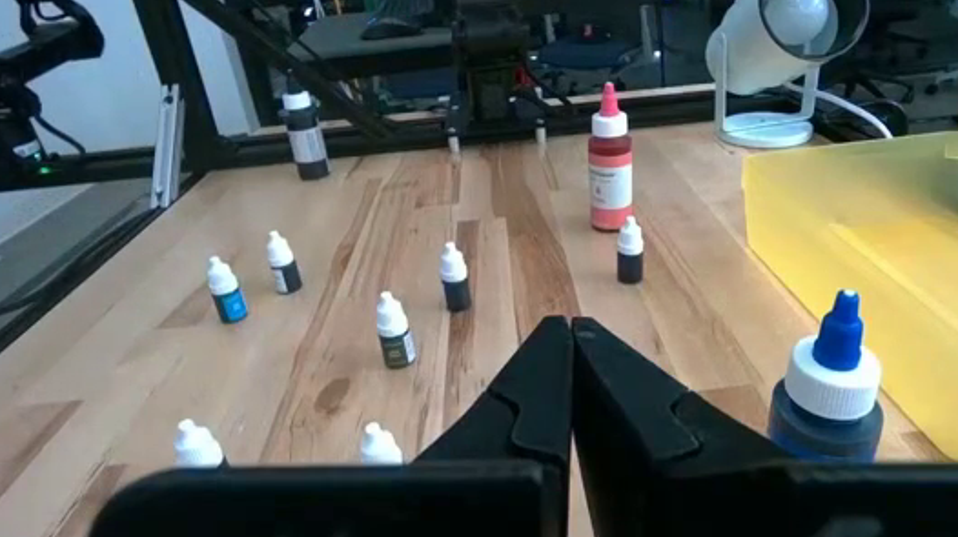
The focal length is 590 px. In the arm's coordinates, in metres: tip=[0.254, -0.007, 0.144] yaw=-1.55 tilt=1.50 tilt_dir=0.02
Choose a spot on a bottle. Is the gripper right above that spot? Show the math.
Bottle: at (825, 421)
Where the gripper would land: below the picture
Gap right in the picture ≈ 0.083 m
Gap up in the picture ≈ 0.054 m
Picture right, in the arm's axes = (cos(yaw), sin(yaw)) = (cos(-1.55), sin(-1.55)) = (0.021, -1.000)
Picture up, in the arm's axes = (-sin(yaw), cos(yaw)) = (1.000, 0.021)
Move = gap right · picture right + gap up · picture up = 0.083 · (0.021, -1.000) + 0.054 · (1.000, 0.021) = (0.056, -0.082) m
Target = tip + move = (0.254, -0.007) + (0.056, -0.082) = (0.310, -0.089) m
Distance to move = √(0.056² + (-0.082)²) = 0.099 m
Lined up (within 0.02 m)? 0.099 ≥ 0.02, so no
